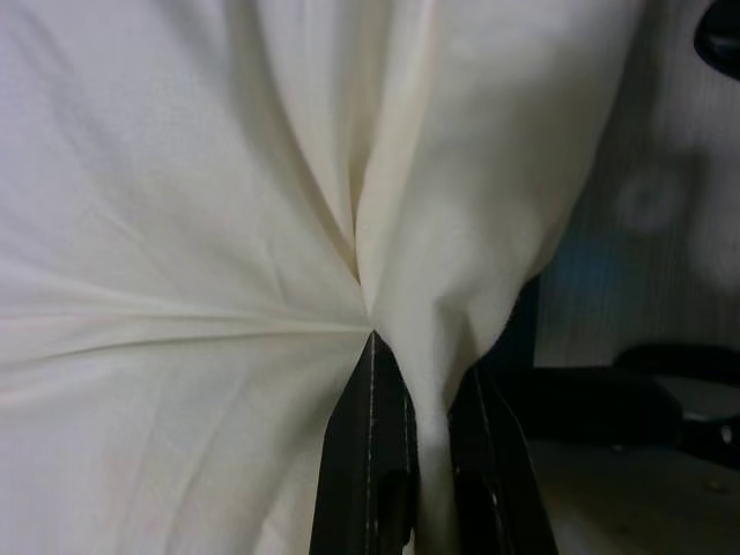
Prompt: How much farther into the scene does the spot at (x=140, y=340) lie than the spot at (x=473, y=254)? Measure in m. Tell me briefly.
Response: By about 0.043 m.

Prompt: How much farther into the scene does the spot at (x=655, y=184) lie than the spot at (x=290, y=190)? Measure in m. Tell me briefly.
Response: By about 0.459 m.

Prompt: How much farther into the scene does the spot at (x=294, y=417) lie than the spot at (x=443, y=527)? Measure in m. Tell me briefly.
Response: By about 0.032 m.

